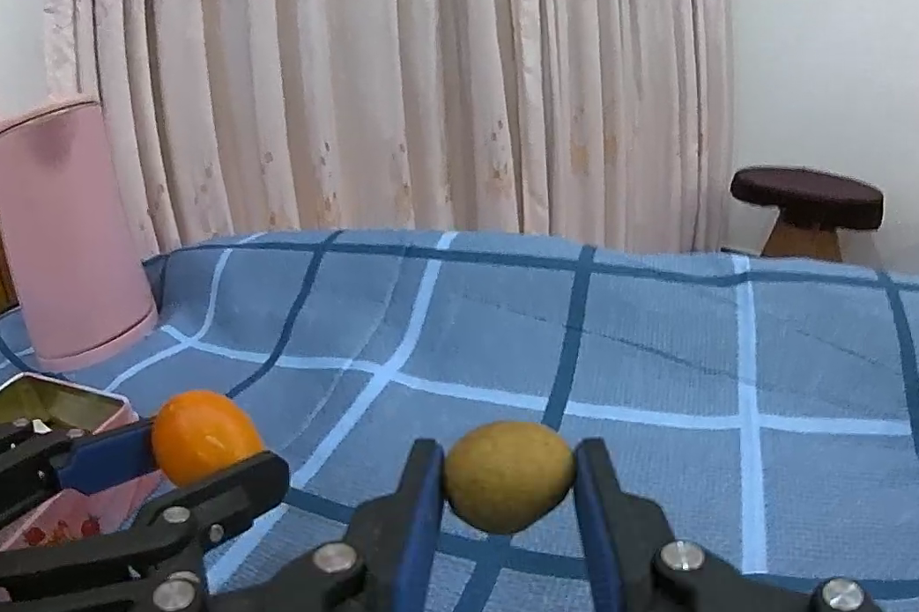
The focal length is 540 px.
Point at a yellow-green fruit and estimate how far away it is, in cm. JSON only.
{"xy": [507, 470], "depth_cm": 10.9}
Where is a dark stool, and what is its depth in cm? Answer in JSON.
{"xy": [816, 203], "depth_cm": 163.8}
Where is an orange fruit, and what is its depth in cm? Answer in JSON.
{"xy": [203, 434], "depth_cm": 14.4}
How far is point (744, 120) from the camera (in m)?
2.21
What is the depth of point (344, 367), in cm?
33.5
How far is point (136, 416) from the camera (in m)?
0.23
